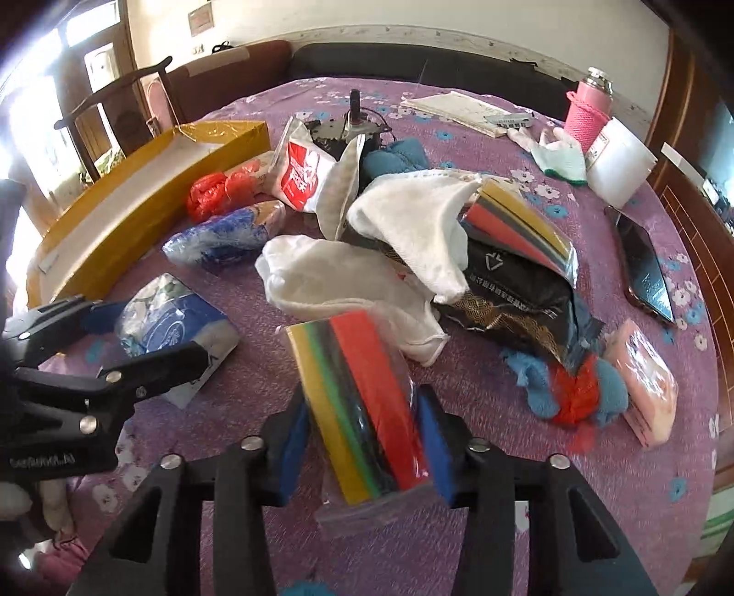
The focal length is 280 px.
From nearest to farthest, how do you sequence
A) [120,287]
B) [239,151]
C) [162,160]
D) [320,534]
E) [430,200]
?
[320,534] < [430,200] < [120,287] < [239,151] < [162,160]

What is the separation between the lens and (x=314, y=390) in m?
0.11

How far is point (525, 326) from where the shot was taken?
107mm

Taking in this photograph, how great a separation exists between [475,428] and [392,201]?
4.54 inches

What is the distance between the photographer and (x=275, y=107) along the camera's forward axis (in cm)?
40.8

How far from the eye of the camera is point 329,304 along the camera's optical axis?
13.5cm

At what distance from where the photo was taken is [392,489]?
96mm

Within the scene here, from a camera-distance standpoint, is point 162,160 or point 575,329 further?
point 162,160

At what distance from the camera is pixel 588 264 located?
0.18 meters

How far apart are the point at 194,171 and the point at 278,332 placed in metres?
0.18

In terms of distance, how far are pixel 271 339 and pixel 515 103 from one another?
1.52m

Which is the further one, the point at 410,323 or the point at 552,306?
the point at 410,323

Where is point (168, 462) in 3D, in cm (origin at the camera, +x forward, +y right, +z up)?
(6.1, -5.8, -4.3)

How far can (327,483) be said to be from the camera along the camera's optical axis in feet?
0.35

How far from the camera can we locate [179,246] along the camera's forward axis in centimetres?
14.9

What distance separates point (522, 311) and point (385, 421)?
7.7cm

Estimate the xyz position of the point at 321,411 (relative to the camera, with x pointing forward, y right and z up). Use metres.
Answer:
(0.105, -0.016, -0.037)

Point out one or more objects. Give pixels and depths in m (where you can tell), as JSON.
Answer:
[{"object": "pink bottle", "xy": [586, 114]}, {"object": "black pouch", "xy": [518, 293], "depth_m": 0.119}, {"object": "pink pack", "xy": [647, 385]}, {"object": "phone", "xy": [647, 266]}]
